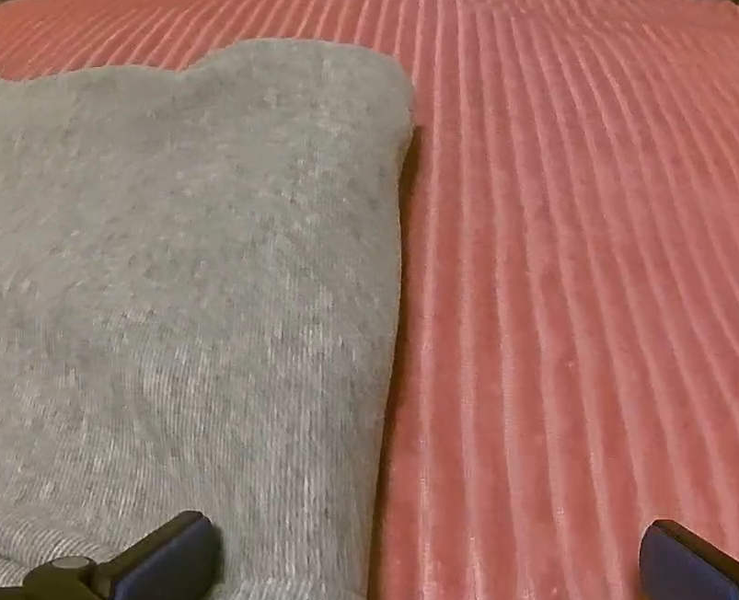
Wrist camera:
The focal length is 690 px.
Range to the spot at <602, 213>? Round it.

11 in

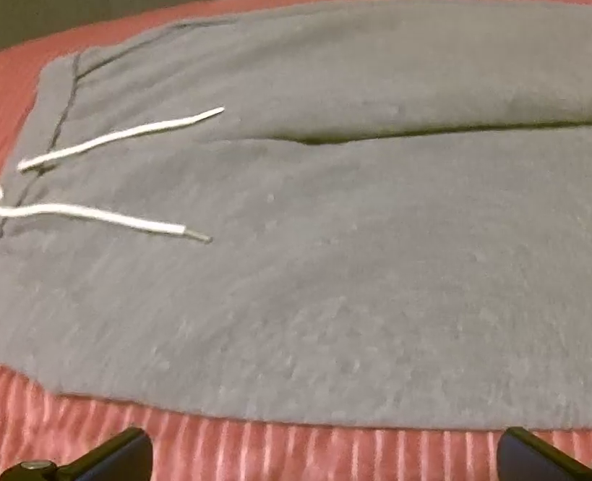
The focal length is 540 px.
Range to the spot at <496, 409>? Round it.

9 in

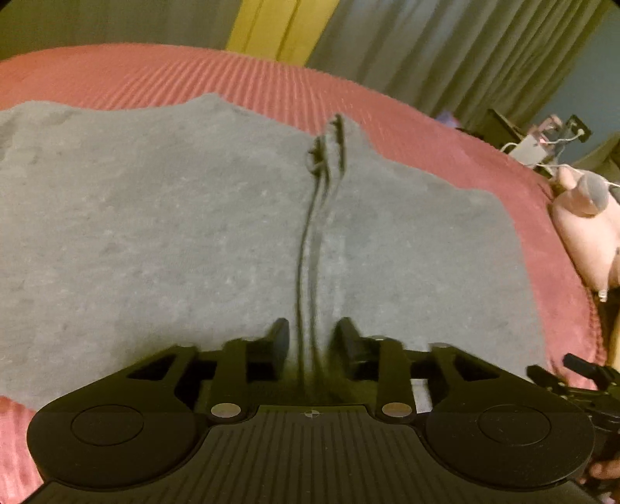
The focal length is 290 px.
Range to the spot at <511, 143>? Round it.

42 in

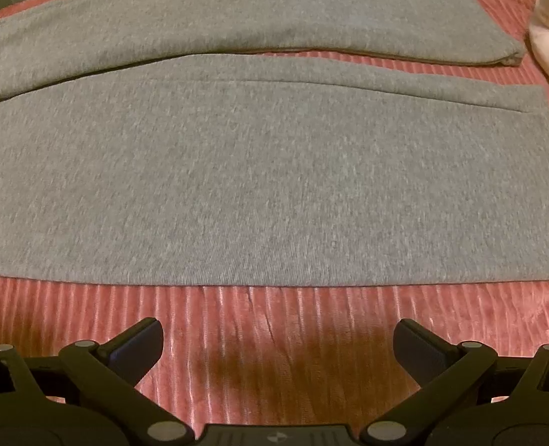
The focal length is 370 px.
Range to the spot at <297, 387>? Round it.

9 in

